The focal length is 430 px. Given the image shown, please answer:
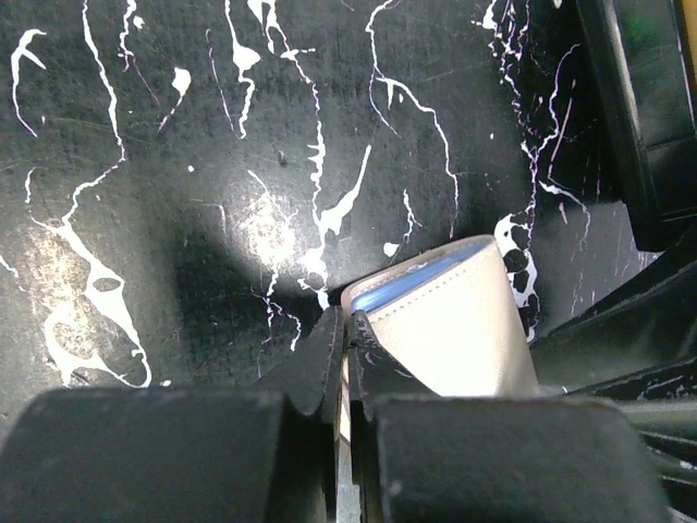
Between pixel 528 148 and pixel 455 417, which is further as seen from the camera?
pixel 528 148

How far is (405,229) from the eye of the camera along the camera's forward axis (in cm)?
16.5

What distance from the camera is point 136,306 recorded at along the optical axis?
5.23 inches

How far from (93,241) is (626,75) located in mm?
190

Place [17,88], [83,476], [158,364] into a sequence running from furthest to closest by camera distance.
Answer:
[158,364]
[17,88]
[83,476]

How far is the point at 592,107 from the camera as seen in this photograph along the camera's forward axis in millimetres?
193

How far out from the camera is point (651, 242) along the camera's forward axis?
0.583ft

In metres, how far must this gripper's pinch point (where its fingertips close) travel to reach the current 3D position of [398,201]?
0.050

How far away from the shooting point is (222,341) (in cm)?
14.5

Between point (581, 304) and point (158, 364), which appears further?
point (581, 304)

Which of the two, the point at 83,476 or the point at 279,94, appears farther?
the point at 279,94

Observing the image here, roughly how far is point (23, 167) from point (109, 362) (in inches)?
2.42

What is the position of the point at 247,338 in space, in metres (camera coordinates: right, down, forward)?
(-0.036, 0.025, 0.148)

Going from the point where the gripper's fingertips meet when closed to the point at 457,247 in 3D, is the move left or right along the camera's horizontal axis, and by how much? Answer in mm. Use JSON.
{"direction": "right", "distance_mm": 45}

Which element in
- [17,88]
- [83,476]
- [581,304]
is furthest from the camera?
[581,304]

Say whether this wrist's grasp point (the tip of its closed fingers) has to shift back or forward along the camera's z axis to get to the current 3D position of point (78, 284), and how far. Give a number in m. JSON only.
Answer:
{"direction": "back", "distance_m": 0.024}

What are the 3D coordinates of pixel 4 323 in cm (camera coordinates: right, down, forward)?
(-9.9, 1.6, 12.0)

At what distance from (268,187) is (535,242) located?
0.403ft

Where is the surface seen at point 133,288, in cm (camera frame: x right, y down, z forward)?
(-6.7, 0.7, 13.2)

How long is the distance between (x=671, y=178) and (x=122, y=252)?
7.90 inches

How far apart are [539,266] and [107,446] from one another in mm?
195

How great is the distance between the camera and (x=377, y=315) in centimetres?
15.2

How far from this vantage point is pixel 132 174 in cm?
12.6

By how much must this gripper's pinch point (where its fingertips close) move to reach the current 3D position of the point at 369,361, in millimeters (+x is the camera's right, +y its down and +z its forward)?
(6, 2, -52)

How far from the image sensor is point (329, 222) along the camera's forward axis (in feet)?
0.501

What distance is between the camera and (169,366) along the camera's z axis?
0.139 meters

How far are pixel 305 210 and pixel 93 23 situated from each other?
0.264 ft
